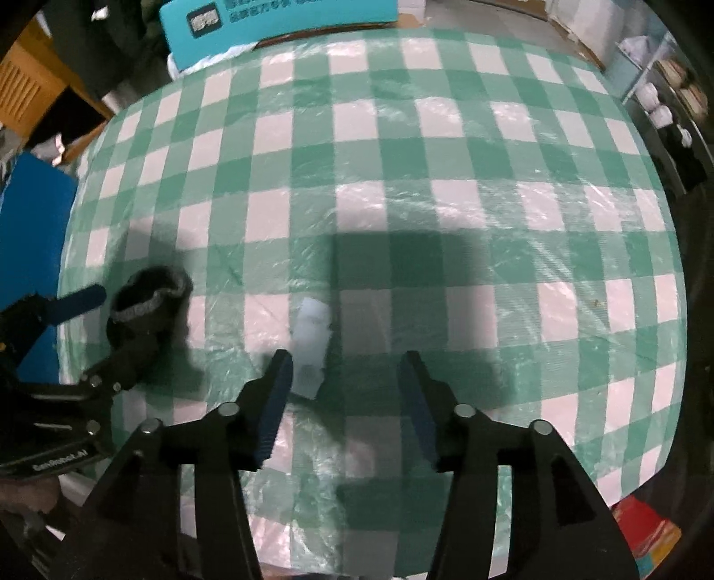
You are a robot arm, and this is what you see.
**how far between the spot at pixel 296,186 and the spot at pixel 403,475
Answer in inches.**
Around 7.3 inches

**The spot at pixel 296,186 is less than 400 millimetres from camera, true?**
Yes

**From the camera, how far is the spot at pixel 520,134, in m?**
Around 0.145 metres

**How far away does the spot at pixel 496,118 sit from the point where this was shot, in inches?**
Around 5.9 inches

